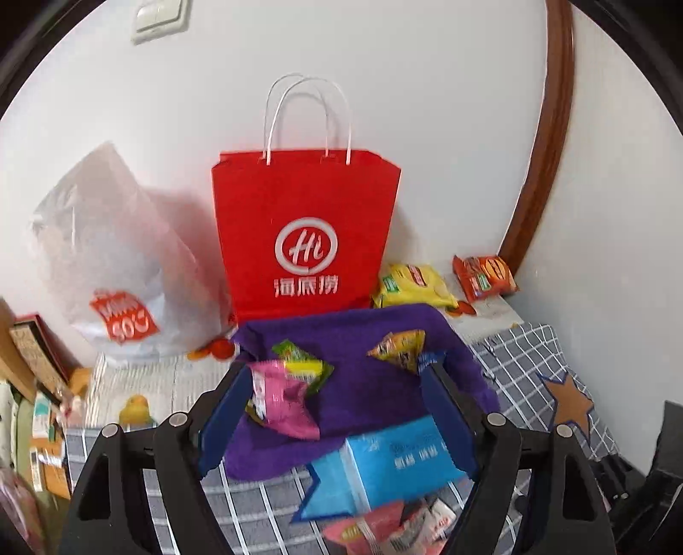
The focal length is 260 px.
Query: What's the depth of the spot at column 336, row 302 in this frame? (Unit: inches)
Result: 16.3 in
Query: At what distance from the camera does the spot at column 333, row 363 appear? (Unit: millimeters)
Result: 379 mm
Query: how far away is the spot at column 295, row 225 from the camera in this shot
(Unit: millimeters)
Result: 316 mm
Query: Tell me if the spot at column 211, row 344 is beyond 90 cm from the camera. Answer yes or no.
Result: no
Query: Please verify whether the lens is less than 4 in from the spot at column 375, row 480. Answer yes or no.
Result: no
